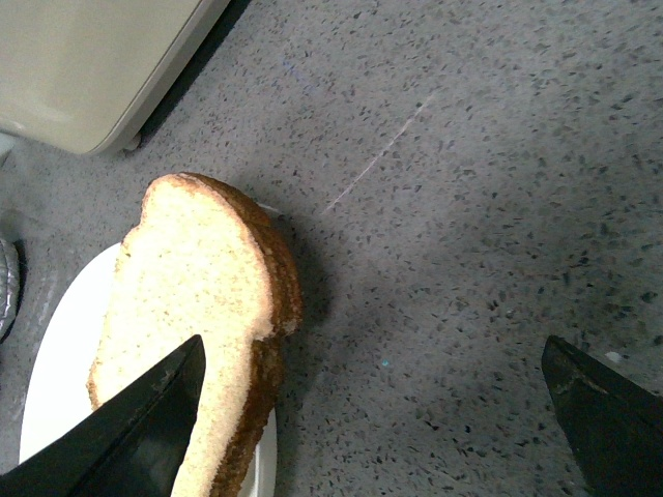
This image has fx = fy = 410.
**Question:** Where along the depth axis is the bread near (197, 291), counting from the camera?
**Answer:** 0.150 meters

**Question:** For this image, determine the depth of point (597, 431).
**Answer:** 0.083 meters

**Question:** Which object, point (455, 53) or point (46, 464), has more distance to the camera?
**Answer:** point (455, 53)

